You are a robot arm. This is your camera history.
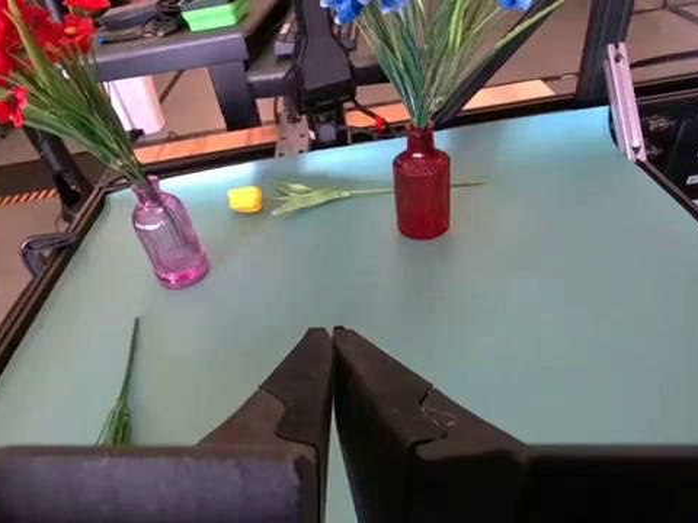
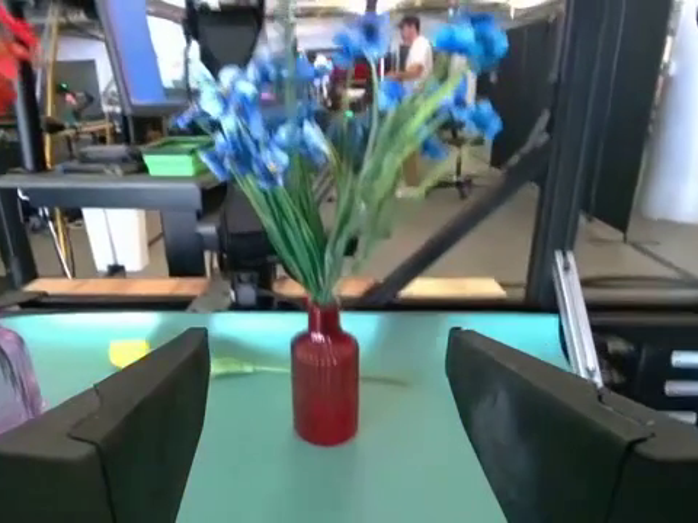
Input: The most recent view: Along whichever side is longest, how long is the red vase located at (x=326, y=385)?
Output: 4.7 inches.
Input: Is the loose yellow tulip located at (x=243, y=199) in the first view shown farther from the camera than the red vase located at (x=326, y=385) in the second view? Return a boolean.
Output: True
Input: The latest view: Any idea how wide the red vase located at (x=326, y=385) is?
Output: 2.1 inches.
